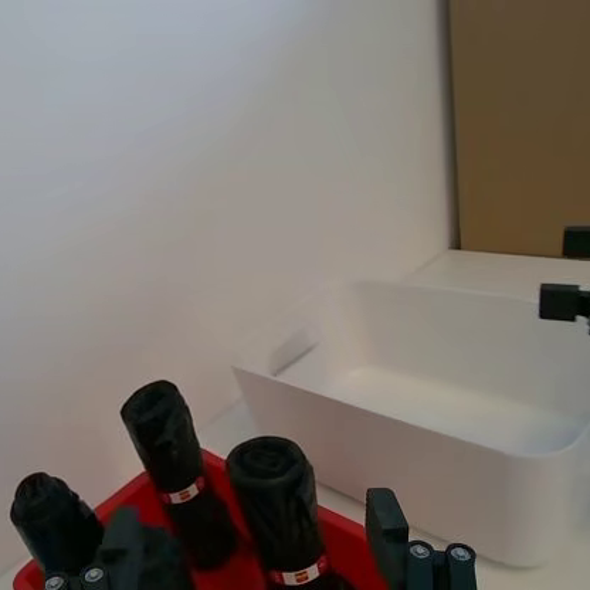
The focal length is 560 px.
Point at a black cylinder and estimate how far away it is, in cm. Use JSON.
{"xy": [273, 475], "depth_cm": 29.4}
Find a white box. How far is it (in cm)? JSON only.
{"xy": [455, 400], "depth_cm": 55.8}
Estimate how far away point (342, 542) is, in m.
0.373
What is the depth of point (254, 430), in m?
0.614
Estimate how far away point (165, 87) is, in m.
0.524
